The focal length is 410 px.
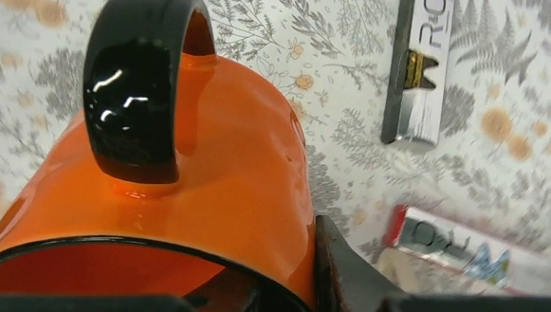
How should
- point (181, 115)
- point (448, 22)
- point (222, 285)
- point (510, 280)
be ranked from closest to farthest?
point (222, 285)
point (181, 115)
point (510, 280)
point (448, 22)

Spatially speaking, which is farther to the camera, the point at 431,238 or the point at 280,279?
the point at 431,238

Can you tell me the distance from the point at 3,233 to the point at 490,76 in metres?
0.526

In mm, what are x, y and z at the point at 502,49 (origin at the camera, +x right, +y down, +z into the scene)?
(281, -132, 493)

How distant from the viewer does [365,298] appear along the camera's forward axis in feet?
0.237

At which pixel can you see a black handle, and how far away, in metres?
(135,83), 0.068 metres

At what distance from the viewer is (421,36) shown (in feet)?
1.452

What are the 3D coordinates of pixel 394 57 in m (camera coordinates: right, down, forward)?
(0.139, -0.114, 0.471)

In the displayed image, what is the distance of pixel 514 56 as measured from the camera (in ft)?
1.617

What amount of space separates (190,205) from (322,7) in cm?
44.8

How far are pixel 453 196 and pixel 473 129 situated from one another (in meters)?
0.086

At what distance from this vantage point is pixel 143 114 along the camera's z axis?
0.070 m

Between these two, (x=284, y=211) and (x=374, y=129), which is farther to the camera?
(x=374, y=129)

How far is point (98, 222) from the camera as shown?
0.261 ft

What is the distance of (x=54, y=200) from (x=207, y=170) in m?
0.031

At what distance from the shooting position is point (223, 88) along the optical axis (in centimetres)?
12.2

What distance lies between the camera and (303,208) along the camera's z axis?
0.370 ft

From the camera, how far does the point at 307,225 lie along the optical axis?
0.110m
